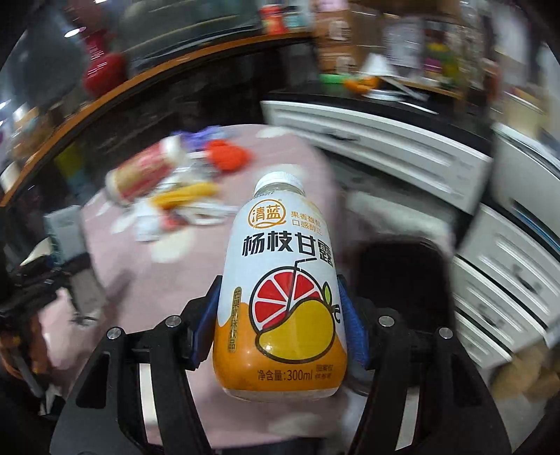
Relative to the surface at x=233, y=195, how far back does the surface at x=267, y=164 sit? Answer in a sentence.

I'd say 43 millimeters.

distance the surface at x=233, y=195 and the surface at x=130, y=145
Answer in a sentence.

It's about 1519 millimeters.

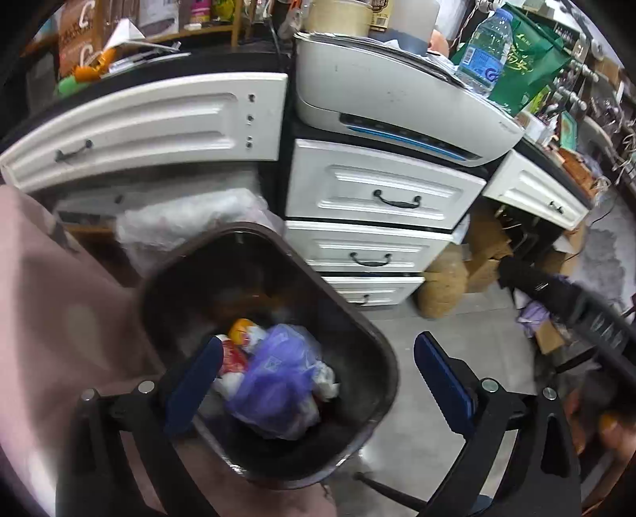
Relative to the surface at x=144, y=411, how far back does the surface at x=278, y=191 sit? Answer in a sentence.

I'd say 390 millimeters.

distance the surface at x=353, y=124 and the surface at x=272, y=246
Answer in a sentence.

It's about 219 millimeters.

